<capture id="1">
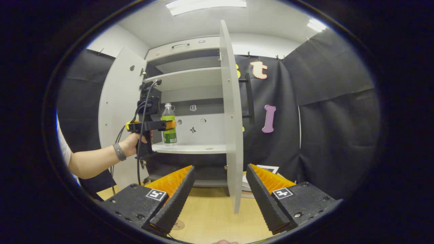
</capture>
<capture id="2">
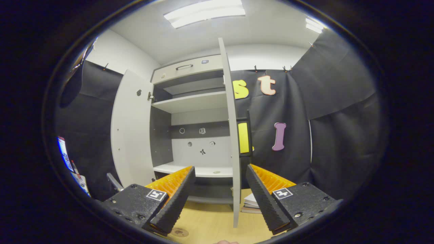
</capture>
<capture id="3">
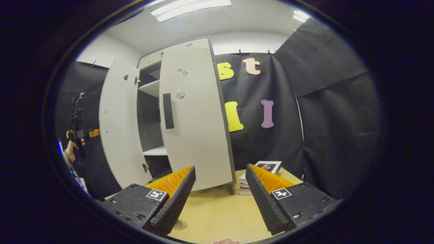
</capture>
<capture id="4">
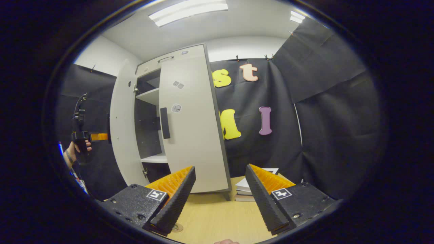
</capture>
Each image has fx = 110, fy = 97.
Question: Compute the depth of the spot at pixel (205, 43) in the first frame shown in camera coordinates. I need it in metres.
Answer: 0.467 metres, roughly.

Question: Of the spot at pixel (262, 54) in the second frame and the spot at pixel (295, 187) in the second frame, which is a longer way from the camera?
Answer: That would be the spot at pixel (262, 54) in the second frame.

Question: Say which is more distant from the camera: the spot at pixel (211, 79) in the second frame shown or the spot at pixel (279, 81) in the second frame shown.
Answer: The spot at pixel (279, 81) in the second frame shown is deeper.

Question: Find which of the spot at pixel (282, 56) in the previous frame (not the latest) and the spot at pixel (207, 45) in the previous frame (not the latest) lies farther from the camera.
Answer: It would be the spot at pixel (282, 56) in the previous frame (not the latest).

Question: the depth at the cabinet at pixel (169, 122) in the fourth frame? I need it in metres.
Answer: That's 0.473 metres.

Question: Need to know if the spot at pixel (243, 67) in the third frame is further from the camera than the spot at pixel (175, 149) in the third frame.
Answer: yes

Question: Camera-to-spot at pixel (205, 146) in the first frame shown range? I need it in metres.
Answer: Approximately 0.569 metres.

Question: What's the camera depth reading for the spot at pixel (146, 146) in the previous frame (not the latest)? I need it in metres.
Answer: Approximately 0.565 metres.

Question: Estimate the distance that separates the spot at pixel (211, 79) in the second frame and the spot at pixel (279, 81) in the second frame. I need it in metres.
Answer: Just about 0.829 metres.

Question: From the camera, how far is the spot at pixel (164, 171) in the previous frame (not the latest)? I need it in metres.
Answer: Roughly 0.673 metres.

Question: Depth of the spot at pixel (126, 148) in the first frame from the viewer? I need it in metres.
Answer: I'd estimate 0.218 metres.

